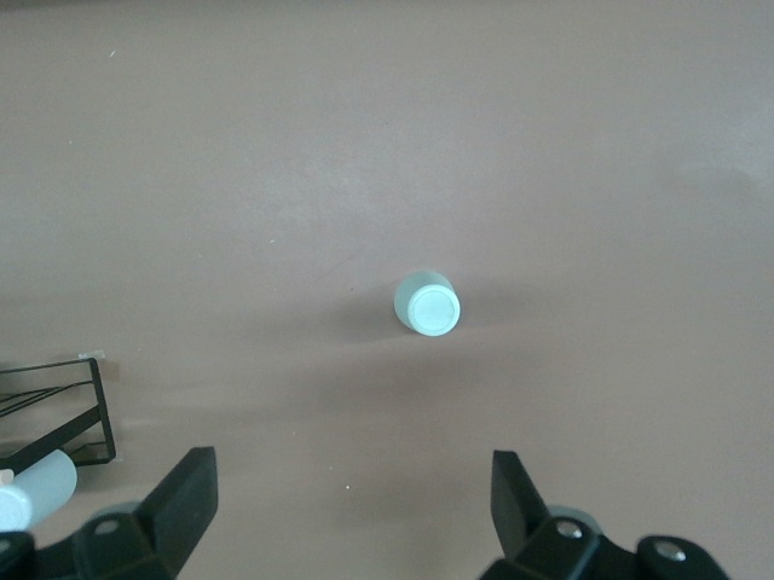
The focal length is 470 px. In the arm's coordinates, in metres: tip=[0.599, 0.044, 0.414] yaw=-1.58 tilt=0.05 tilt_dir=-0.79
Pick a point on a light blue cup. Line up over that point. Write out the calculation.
Light blue cup: pixel (428, 308)
Spot straight below the gripper: (365, 314)
Error right in the picture ≈ 0.068 m
Error up in the picture ≈ 0.016 m
Picture right, in the arm's axes = (cos(yaw), sin(yaw)) = (cos(-1.58), sin(-1.58)) = (-0.009, -1.000)
Picture up, in the arm's axes = (-sin(yaw), cos(yaw)) = (1.000, -0.009)
Move = error right * picture right + error up * picture up = 0.068 * (-0.009, -1.000) + 0.016 * (1.000, -0.009) = (0.015, -0.068) m
Goal = tip + move = (0.599, 0.044) + (0.015, -0.068) = (0.614, -0.024) m
Distance to move = sqrt(0.015^2 + (-0.068)^2) = 0.070 m
Already lined up (within 0.02 m)? 0.070 >= 0.02, so no
